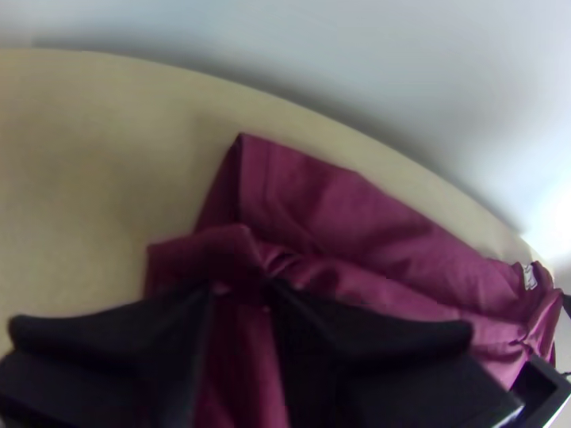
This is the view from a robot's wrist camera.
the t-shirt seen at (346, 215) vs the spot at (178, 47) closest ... t-shirt seen at (346, 215)
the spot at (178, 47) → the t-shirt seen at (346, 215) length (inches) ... 10
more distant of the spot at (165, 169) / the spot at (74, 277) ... spot at (165, 169)
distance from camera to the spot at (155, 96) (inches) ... 6
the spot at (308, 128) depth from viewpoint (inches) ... 8
